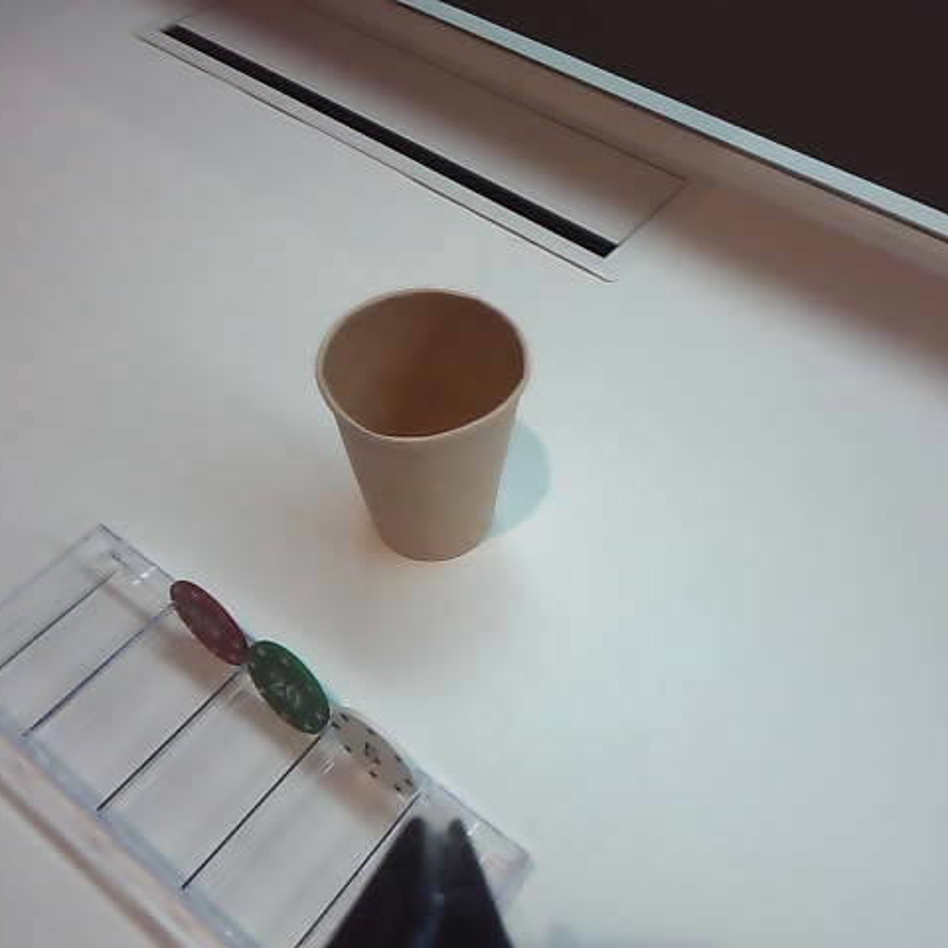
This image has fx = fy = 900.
Horizontally, the tan paper cup is offset from the gripper to the left.
Measured sideways from the fingers, the position of the green chip is 76 millimeters left.
The green chip appears at a camera distance of 314 millimeters.
